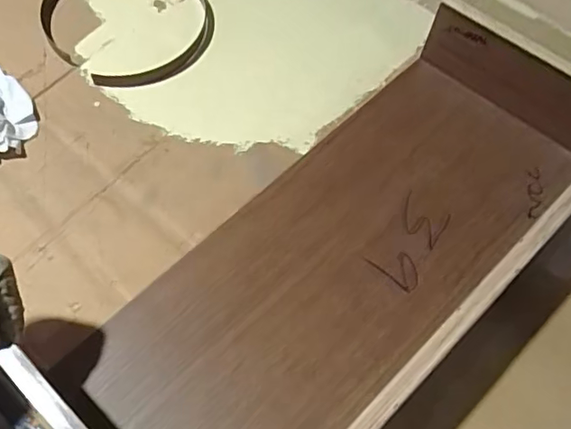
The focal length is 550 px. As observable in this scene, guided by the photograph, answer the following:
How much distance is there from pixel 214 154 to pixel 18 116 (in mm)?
288

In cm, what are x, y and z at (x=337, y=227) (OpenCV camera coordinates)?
(6.2, 1.8, 68.3)

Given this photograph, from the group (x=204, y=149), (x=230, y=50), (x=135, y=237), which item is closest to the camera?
(x=135, y=237)

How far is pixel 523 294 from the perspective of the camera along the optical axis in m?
0.661

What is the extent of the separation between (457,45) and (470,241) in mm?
271

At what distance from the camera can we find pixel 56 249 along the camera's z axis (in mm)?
659

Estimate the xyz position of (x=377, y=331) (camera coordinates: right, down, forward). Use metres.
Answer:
(0.103, 0.133, 0.624)

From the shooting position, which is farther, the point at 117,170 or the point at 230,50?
the point at 230,50

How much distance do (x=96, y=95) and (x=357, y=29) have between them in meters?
0.405

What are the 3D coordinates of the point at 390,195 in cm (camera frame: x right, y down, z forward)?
(12.7, -2.1, 70.8)

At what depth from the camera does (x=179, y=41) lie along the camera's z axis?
2.717 ft

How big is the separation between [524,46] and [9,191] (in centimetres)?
68.8

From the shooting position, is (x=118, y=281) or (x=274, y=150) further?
(x=274, y=150)

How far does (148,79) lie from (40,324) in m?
0.394

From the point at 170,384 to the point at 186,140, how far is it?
349mm

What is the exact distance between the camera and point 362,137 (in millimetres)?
768

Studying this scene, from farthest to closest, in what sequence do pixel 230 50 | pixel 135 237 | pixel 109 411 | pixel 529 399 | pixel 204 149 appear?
pixel 230 50 > pixel 204 149 > pixel 135 237 > pixel 529 399 > pixel 109 411

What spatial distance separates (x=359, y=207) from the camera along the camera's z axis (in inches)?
27.54

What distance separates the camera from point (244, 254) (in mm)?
653

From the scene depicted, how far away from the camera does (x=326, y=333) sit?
0.612 m

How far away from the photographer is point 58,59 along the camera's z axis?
82.8 cm

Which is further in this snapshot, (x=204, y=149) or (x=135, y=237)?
(x=204, y=149)

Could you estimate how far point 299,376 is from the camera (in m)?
0.585
